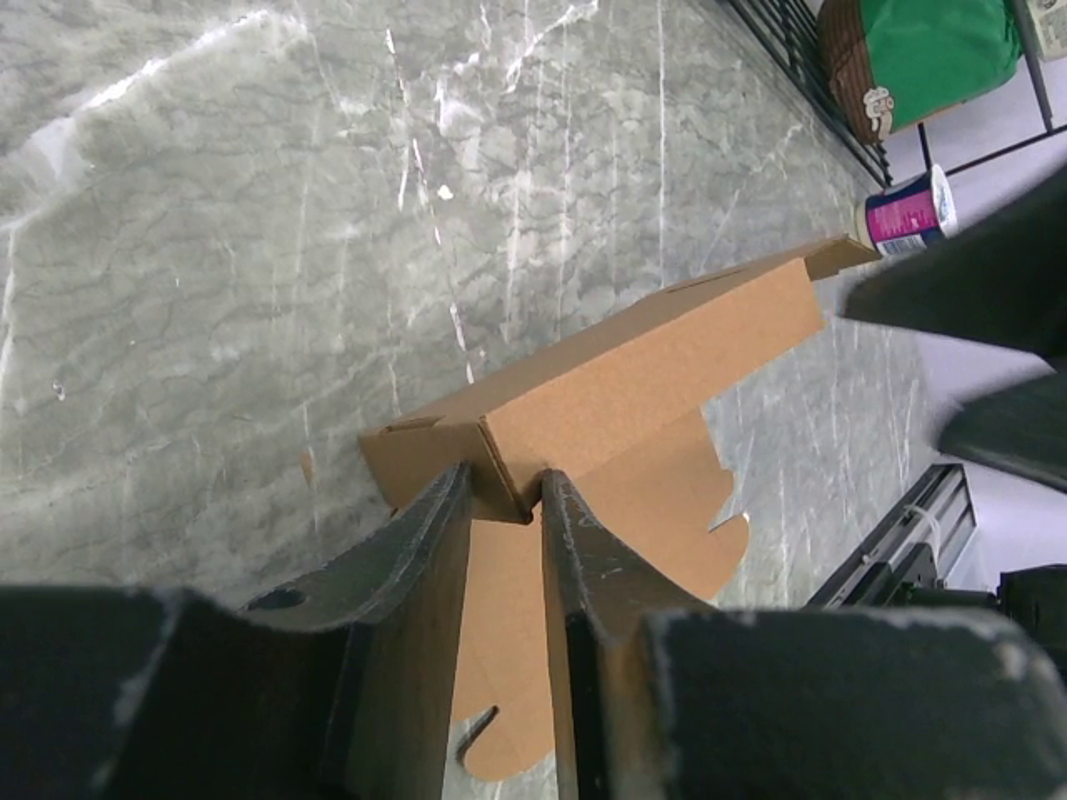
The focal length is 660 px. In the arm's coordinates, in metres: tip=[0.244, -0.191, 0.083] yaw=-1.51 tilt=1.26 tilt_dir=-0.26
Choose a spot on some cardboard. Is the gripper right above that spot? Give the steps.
Cardboard: at (657, 495)
Where the gripper would land: (505, 481)
Offset right in the picture ≈ 0.153 m
Offset up in the picture ≈ 0.015 m (as if seen from straight overhead; perspective puts the point's pixel below the landing spot)
Picture right, in the arm's axes = (cos(yaw), sin(yaw)) = (cos(-1.51), sin(-1.51)) = (0.061, -0.998)
Picture up, in the arm's axes = (-sin(yaw), cos(yaw)) = (0.998, 0.061)
Move = offset right × picture right + offset up × picture up = 0.153 × (0.061, -0.998) + 0.015 × (0.998, 0.061) = (0.024, -0.152) m
Target = tip + move = (0.244, -0.191) + (0.024, -0.152) = (0.268, -0.343) m
Distance to move = √(0.024² + (-0.152)²) = 0.154 m
Lined up (within 0.02 m)? 0.154 ≥ 0.02, so no
